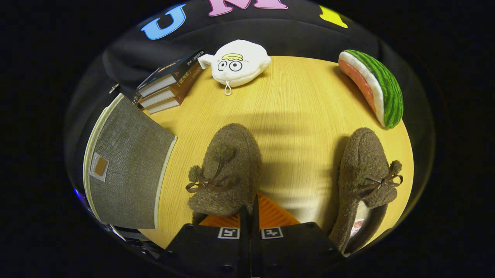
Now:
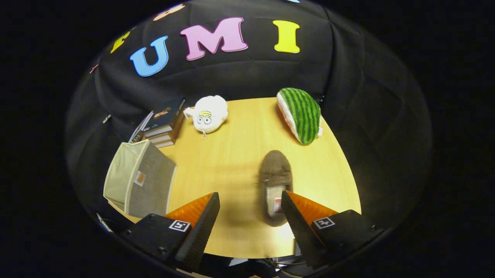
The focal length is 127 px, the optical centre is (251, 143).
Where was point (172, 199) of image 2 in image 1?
[163, 196]
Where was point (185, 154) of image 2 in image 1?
[194, 119]
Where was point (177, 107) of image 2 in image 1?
[190, 57]
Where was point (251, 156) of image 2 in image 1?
[315, 133]
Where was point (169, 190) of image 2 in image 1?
[159, 181]
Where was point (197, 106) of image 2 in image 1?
[220, 51]
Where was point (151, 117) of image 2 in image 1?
[155, 73]
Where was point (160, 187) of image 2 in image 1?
[141, 179]
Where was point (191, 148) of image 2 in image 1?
[203, 111]
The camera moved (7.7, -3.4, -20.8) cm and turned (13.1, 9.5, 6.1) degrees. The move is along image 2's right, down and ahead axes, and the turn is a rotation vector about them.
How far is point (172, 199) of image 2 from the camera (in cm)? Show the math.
Match in image 1: (163, 196)
Lens distortion: too large to triangulate
Depth ≈ 33.7 cm
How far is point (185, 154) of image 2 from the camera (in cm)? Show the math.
Match in image 1: (194, 119)
Lens distortion: too large to triangulate
Depth ≈ 46.5 cm
